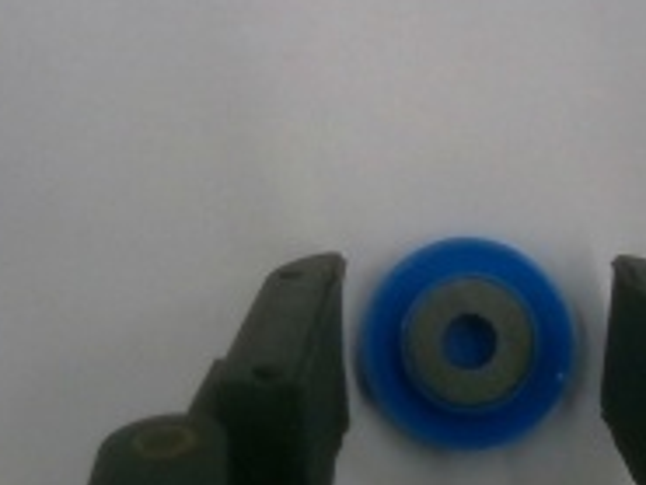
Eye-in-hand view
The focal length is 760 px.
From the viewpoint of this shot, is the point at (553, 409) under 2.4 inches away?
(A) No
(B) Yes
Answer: A
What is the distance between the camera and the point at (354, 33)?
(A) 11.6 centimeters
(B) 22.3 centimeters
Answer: A
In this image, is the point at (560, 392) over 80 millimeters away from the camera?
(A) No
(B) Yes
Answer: B
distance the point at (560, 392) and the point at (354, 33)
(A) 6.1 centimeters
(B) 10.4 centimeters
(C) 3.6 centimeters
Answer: A
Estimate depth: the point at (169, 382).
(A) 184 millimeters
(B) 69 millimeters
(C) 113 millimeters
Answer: C
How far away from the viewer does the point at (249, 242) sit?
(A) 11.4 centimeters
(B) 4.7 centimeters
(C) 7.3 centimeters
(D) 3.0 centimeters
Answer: A
